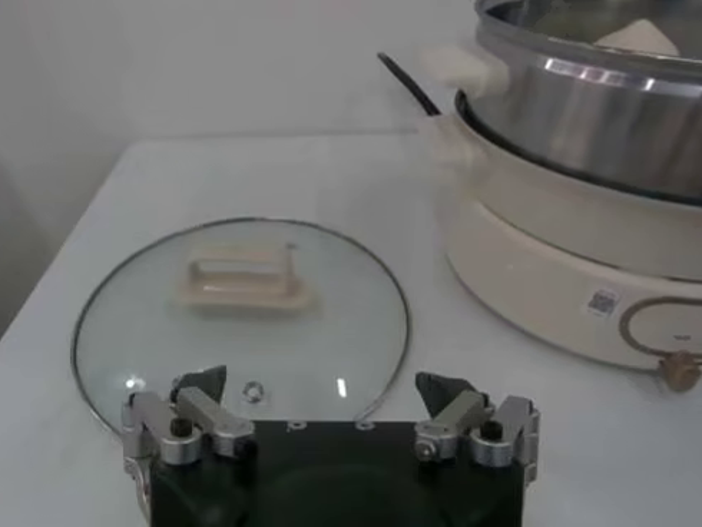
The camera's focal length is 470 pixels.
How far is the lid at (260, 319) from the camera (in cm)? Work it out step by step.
Actual span ≈ 28.5 cm
Endpoints: (76, 327), (408, 314)
Span in the image = sqrt((408 - 76)^2 + (327 - 314)^2) = 332 px
Depth = focal length * actual span / span in the image = 470 * 28.5 / 332 = 40.3 cm
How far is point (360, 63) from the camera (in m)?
0.63
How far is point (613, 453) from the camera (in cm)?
30.7
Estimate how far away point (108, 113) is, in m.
0.67
